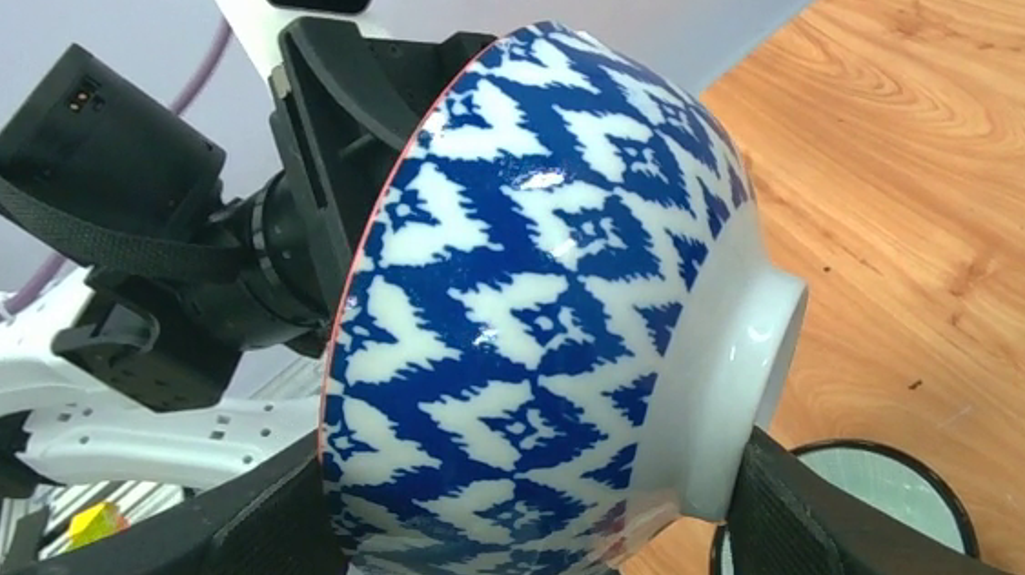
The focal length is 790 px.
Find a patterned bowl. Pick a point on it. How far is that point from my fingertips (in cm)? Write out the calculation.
Where the fingertips would meet: pixel (544, 433), depth ≈ 14.9 cm
Patterned bowl: pixel (568, 321), depth ≈ 11.0 cm
Ahead = object depth − fingertip depth = 11.0 − 14.9 = -3.9 cm
Right of the fingertips ≈ 0.5 cm
Down from the fingertips ≈ -2.1 cm
Total distance = √(ahead² + right² + down²) = √((-3.9)² + 0.5² + (-2.1)²) = 4.5 cm
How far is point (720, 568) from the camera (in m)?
0.385
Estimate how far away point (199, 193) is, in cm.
27.2
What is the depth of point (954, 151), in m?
0.538
